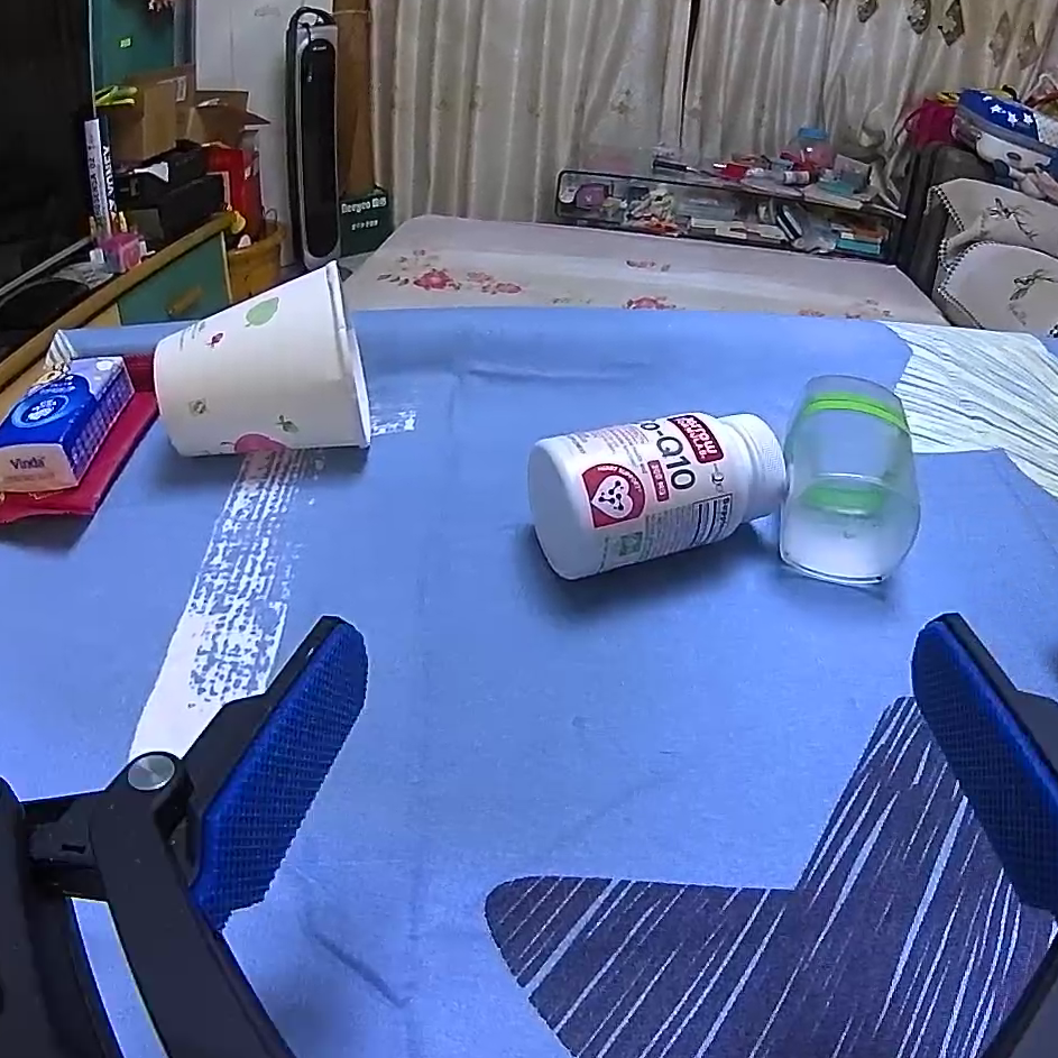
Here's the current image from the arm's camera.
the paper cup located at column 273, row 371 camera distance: 23.6cm.
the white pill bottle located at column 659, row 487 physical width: 4.3cm.
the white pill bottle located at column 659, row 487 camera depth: 21.4cm.
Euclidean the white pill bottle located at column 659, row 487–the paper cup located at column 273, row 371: 15.2cm.
